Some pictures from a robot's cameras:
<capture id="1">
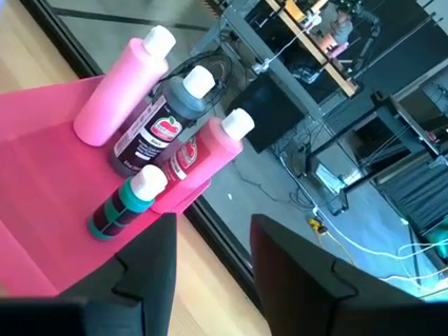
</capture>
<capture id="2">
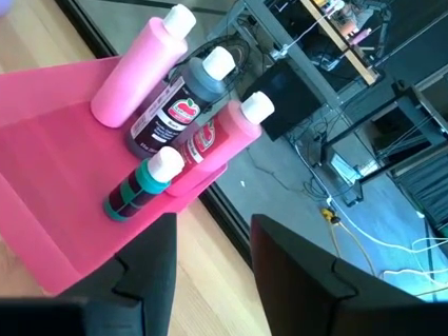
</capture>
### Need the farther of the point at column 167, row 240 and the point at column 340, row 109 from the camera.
The point at column 340, row 109

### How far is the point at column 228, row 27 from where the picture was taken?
Roughly 316.3 centimeters

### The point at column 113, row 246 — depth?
Roughly 32.9 centimeters

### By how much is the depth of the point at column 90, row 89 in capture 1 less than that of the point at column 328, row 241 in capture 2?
218.1 centimeters

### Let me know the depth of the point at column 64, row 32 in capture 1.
Roughly 48.4 centimeters

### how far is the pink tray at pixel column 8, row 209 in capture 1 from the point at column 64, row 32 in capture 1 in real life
Roughly 31.1 centimeters

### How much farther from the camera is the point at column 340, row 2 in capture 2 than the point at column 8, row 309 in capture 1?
263.1 centimeters

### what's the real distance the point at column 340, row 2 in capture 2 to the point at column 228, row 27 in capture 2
Roughly 97.3 centimeters

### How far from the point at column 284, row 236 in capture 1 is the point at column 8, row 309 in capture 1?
Roughly 6.7 centimeters

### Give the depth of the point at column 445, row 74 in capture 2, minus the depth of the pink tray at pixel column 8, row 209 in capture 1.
247.5 centimeters

